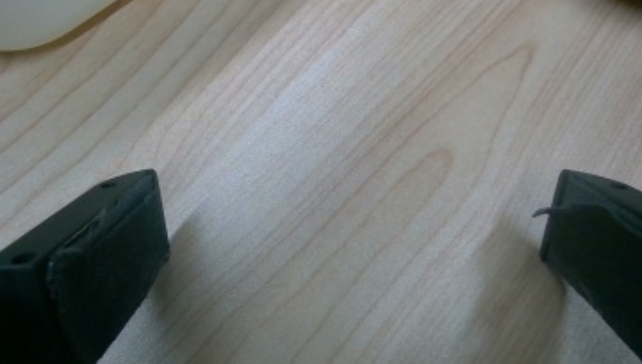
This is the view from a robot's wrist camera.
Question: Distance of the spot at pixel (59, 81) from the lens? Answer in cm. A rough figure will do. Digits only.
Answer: 12

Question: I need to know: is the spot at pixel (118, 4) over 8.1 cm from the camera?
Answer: Yes

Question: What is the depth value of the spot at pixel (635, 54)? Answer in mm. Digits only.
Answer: 121

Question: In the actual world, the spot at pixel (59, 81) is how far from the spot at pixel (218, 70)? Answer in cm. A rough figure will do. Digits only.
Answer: 5

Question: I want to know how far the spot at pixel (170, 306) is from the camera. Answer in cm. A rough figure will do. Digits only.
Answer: 9

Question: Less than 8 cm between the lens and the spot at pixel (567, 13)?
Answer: No

